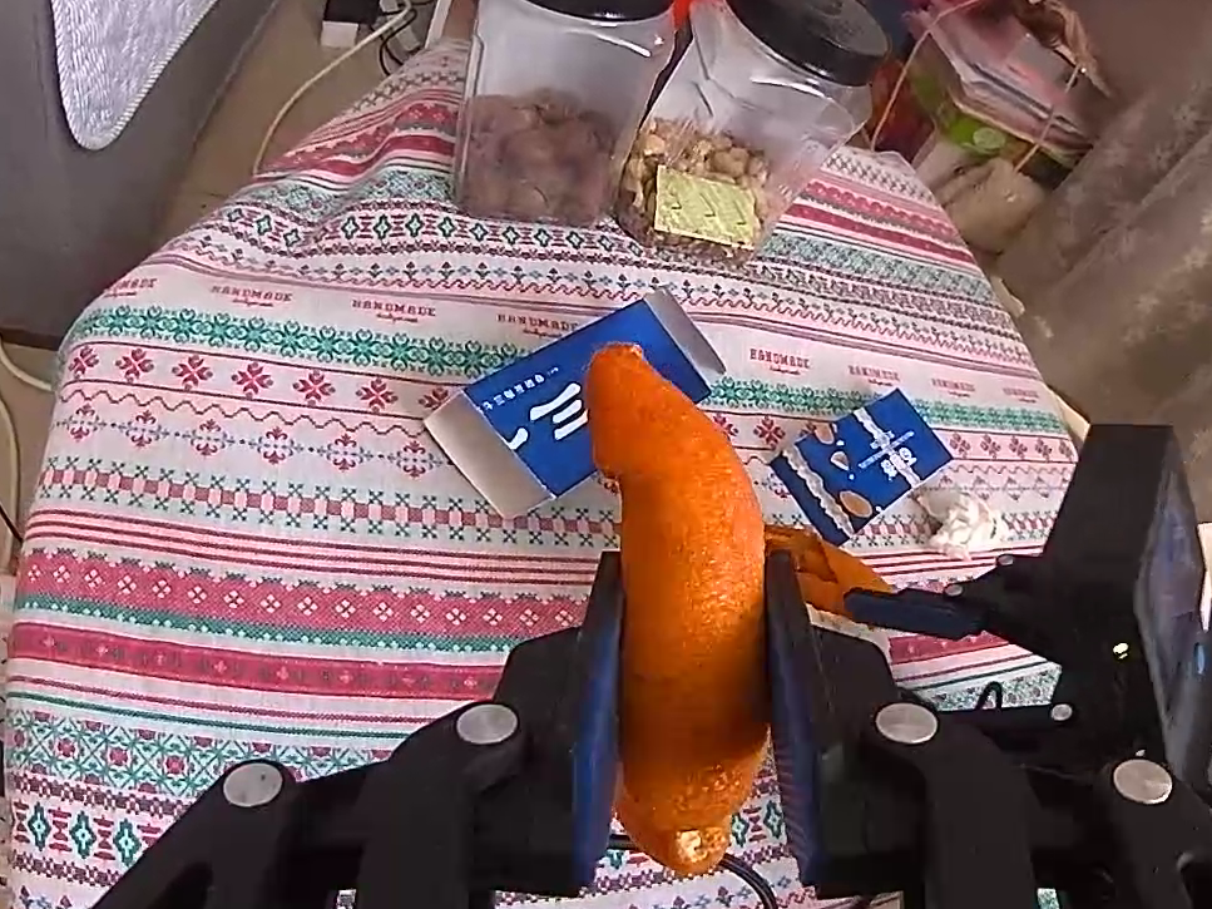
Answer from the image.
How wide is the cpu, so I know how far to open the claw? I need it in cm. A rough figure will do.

not in frame

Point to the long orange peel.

<682, 563>

